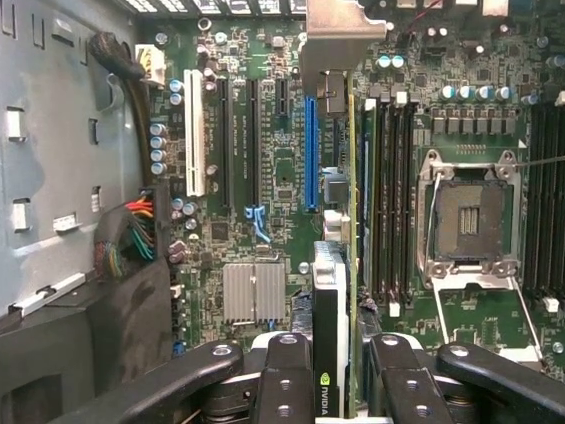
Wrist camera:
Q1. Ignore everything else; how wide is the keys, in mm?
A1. not visible

Q2. At which pixel can you see a graphics card, and how far away, in mm?
A2. x=331, y=295, 125 mm

Q3. Give the pixel coordinates of the processor socket.
A3. x=469, y=210

